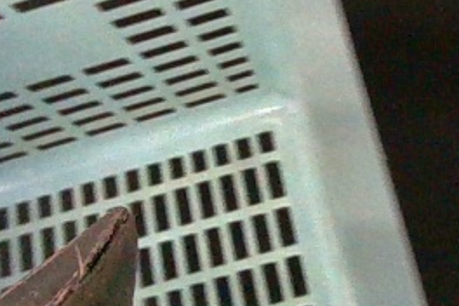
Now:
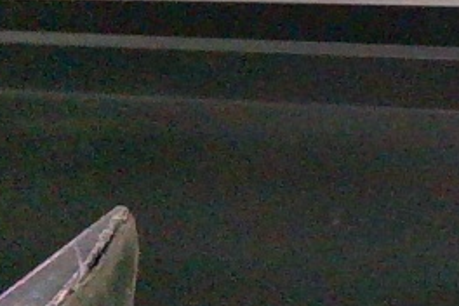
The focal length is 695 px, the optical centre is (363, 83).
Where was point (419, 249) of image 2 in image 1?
out of view
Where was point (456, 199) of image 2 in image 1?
out of view
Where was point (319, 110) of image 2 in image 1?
out of view
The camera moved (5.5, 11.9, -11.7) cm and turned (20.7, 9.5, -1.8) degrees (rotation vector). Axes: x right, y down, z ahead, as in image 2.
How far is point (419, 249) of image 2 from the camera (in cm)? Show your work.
In image 1: out of view, so can't triangulate
Estimated depth ≈ 61.3 cm
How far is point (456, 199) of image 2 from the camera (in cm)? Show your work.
In image 1: out of view, so can't triangulate
Estimated depth ≈ 66.5 cm
